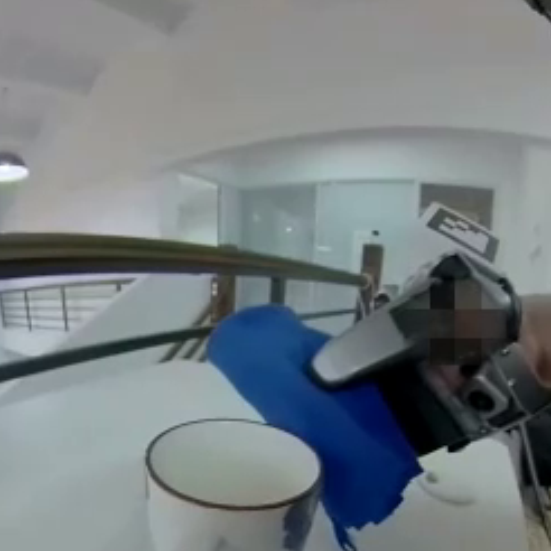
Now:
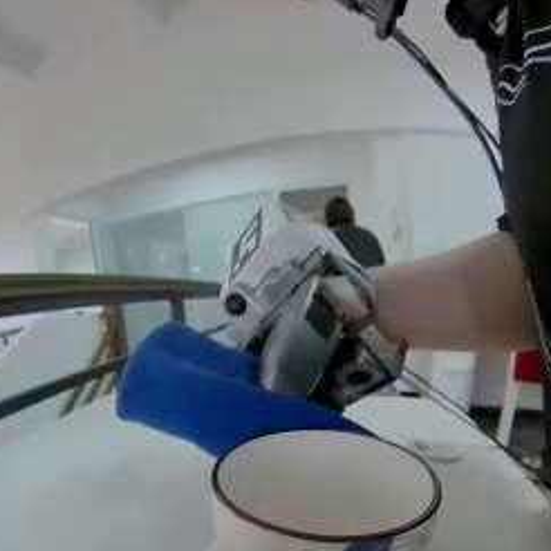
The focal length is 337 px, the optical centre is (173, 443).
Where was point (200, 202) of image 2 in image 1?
[335, 180]
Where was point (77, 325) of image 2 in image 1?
[187, 286]
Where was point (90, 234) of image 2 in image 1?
[218, 196]
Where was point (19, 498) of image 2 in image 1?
[54, 431]
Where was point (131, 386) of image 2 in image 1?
moved
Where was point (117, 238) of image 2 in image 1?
[246, 204]
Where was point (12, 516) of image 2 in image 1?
[42, 444]
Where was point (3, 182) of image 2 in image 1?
[137, 135]
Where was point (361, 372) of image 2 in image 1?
moved
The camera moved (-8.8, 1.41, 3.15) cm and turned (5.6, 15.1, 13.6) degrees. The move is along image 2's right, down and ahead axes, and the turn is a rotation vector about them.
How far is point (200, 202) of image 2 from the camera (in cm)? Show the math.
Same point in image 1: (335, 180)
Lens distortion: too large to triangulate
Depth by eye ≈ 419.0 cm
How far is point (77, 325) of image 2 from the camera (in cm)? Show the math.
Same point in image 1: (187, 286)
Lens distortion: too large to triangulate
Depth by eye ≈ 313.0 cm
